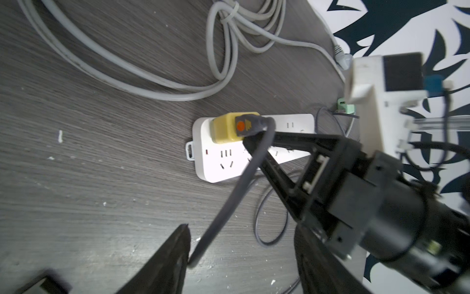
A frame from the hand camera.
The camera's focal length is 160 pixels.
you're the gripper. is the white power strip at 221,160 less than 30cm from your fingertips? Yes
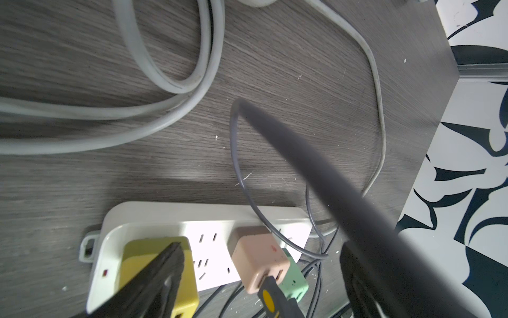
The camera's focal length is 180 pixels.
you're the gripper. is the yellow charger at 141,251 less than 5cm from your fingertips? No
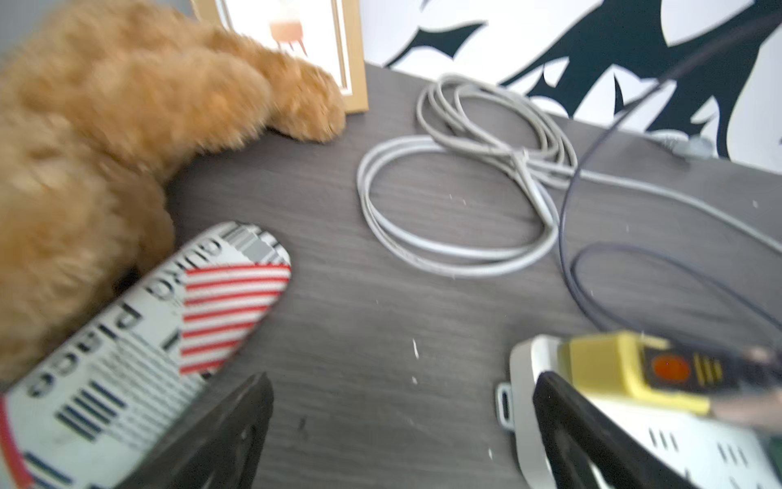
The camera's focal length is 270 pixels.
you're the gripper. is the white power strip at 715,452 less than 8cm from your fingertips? No
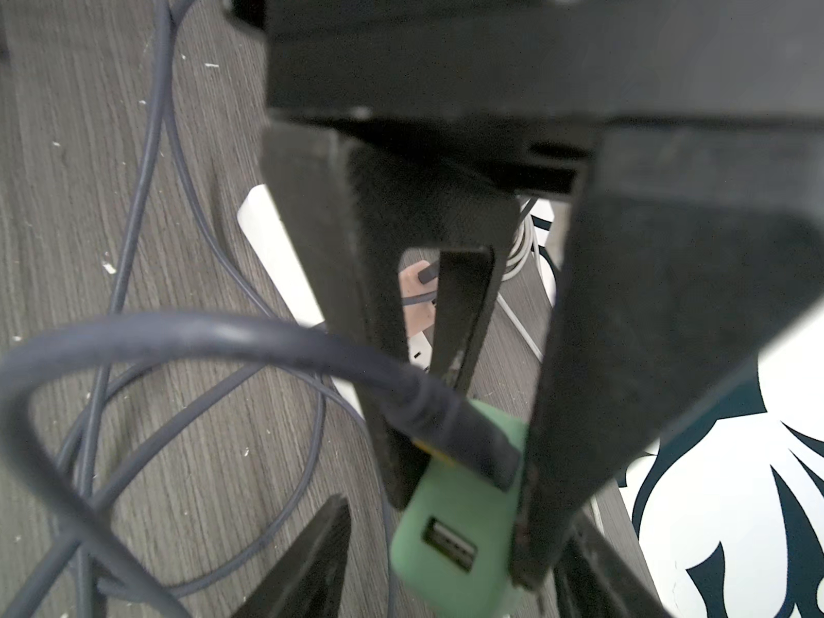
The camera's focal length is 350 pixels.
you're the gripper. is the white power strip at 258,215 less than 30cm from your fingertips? Yes
